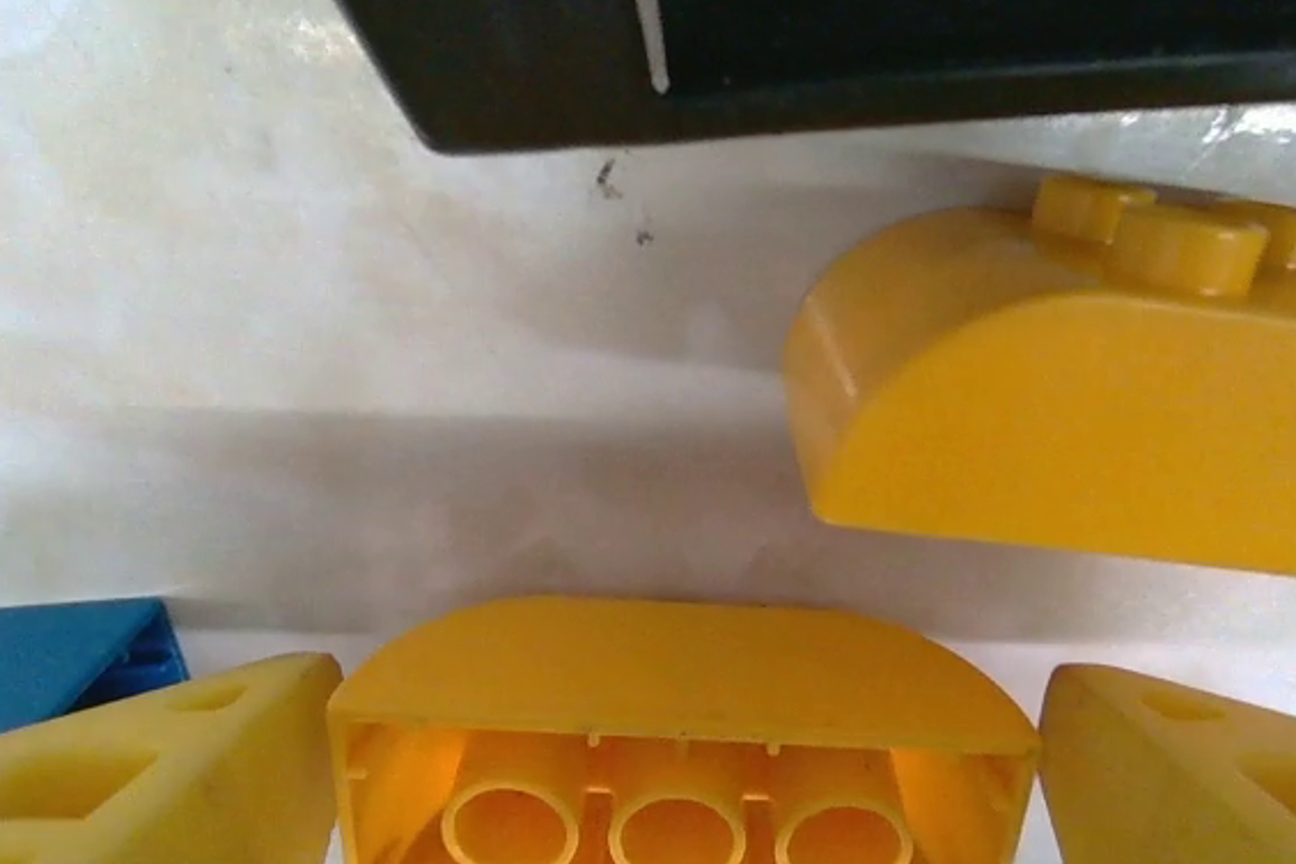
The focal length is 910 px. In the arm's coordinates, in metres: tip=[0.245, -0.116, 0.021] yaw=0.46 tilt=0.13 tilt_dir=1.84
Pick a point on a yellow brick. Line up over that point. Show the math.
Yellow brick: pixel (682, 748)
Spot straight below the gripper: (694, 705)
Offset right in the picture ~ 0.000 m
Offset up in the picture ~ 0.001 m
Picture right, in the arm's axes = (cos(yaw), sin(yaw)) = (cos(0.46), sin(0.46)) = (0.896, 0.444)
Picture up, in the arm's axes = (-sin(yaw), cos(yaw)) = (-0.444, 0.896)
Move = offset right * picture right + offset up * picture up = 0.000 * (0.896, 0.444) + 0.001 * (-0.444, 0.896) = (0.000, 0.001) m
New position = tip + move = (0.245, -0.116) + (0.000, 0.001) = (0.245, -0.115) m
Length of the move = sqrt(0.000**2 + 0.001**2) = 0.001 m
Lined up before the move (within 0.02 m)? 0.001 < 0.02, so yes
